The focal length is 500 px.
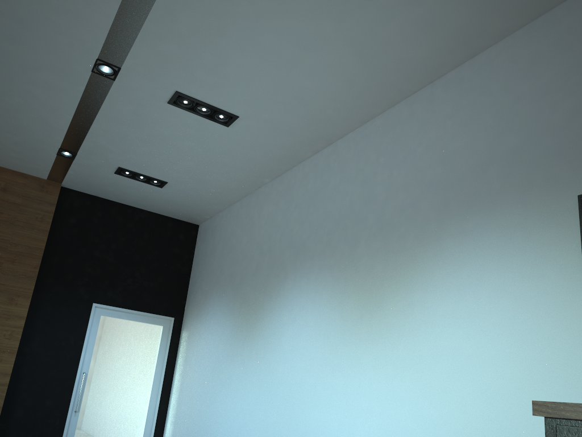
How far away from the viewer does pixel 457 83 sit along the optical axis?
12.6 ft

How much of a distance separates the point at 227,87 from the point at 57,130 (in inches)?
91.1

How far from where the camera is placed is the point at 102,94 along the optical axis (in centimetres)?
480

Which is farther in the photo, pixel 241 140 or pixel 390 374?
pixel 241 140

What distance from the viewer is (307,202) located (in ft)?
17.6

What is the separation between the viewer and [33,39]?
4.11m

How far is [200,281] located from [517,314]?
5.33 metres

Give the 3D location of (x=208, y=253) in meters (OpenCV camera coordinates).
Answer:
(-1.24, 0.17, 7.54)

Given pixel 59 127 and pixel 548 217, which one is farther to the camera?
pixel 59 127

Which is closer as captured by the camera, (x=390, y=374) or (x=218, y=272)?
(x=390, y=374)

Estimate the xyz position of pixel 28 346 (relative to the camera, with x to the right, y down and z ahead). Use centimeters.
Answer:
(-343, 136, 658)

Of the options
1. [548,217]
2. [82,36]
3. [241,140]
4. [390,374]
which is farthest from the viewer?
[241,140]

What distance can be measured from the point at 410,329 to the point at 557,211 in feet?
4.22

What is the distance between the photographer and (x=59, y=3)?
369cm

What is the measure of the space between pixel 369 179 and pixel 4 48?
3319 millimetres

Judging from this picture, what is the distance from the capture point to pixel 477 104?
361 cm

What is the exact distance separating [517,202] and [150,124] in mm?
3690

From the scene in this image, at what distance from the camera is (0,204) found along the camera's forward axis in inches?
262

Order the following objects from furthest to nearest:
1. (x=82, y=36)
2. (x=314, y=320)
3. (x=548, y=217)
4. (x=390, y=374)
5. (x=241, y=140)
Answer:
(x=241, y=140) > (x=314, y=320) > (x=82, y=36) > (x=390, y=374) > (x=548, y=217)

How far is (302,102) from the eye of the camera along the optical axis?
457cm

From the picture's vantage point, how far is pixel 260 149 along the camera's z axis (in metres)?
5.50

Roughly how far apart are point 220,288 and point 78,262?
2.11 meters

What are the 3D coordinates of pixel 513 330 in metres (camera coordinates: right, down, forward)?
(1.29, 0.51, 2.92)
